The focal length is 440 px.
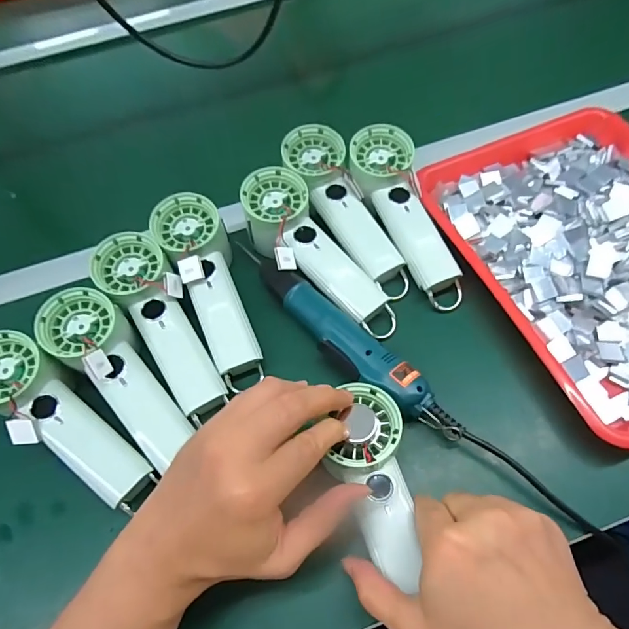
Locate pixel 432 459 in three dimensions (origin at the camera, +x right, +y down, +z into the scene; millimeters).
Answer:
(96, 119, 337)

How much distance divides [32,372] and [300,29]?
117.0cm

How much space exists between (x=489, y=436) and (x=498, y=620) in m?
0.169

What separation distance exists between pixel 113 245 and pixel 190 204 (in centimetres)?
7.9

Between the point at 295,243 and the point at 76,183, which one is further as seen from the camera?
the point at 76,183

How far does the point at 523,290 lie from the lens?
40.9 centimetres

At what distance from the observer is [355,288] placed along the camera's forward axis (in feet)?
1.338

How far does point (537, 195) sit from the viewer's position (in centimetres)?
45.9

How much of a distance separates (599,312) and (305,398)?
0.953 feet

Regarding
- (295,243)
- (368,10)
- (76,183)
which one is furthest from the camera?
(368,10)

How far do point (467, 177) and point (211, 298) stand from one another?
301 millimetres

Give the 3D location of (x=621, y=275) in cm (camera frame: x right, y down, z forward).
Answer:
(28.0, -3.3, 39.6)

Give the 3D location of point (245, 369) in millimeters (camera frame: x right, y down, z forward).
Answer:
(-61, 51, 387)

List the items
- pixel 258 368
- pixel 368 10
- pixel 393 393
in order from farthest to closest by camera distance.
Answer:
pixel 368 10 → pixel 258 368 → pixel 393 393

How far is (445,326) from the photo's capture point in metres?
0.404

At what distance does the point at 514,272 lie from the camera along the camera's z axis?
1.368ft

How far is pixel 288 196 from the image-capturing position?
445mm

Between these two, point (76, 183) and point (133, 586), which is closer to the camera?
point (133, 586)

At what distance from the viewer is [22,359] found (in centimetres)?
36.7

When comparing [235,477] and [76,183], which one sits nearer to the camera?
[235,477]

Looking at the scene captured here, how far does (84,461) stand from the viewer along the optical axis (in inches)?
12.97

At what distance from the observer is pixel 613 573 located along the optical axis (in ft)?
2.772

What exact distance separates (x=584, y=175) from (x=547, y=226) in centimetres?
9.8
